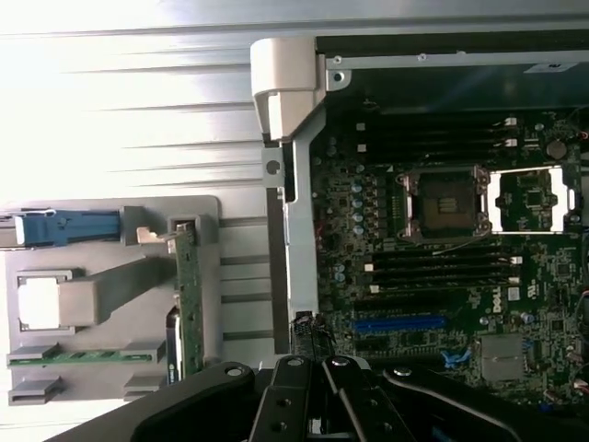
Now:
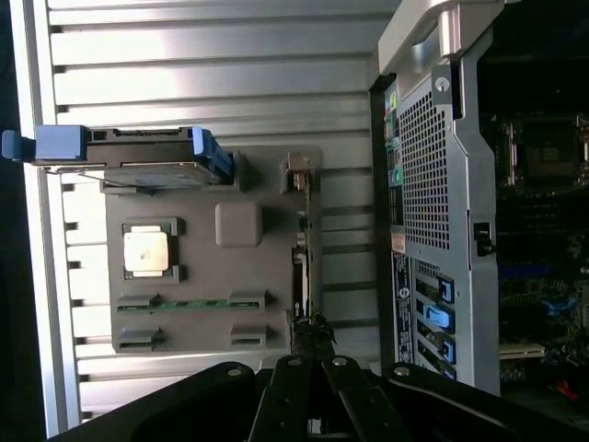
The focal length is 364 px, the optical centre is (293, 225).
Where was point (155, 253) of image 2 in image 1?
[49, 305]
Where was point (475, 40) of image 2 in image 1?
[297, 126]
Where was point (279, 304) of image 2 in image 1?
hidden
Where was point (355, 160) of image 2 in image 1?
[254, 210]
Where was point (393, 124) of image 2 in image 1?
hidden
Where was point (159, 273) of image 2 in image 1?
[55, 325]
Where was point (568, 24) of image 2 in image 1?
[435, 89]
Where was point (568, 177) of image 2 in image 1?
[466, 228]
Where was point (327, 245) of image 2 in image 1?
[227, 294]
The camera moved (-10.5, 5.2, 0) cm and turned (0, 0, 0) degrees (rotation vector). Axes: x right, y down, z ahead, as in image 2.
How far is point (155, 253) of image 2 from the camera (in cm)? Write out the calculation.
Match in image 1: (49, 305)
Lens distortion: small
With the camera's turn undone = (49, 305) rotated by (0, 0, 0) degrees = (49, 305)
Parallax in x = 49 − 155 = -106 px
Pixels from centre = 49 − 293 = -244 px
Depth = (focal length × move right − pixels from centre × move ahead) / parallax = (364 × (-10.5) − (-244) × 0) / (-106) = (-3822 − 0) / (-106) = -3822 / (-106) = 36.1 cm
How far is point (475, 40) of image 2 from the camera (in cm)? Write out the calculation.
Match in image 1: (297, 126)
Lens distortion: small
With the camera's turn undone = (297, 126) rotated by (0, 0, 0) degrees = (297, 126)
Parallax in x = 297 − 475 = -178 px
Pixels from centre = 297 − 293 = 4 px
Depth = (focal length × move right − pixels from centre × move ahead) / parallax = (364 × (-10.5) − 4 × 0) / (-178) = (-3822 − 0) / (-178) = -3822 / (-178) = 21.5 cm
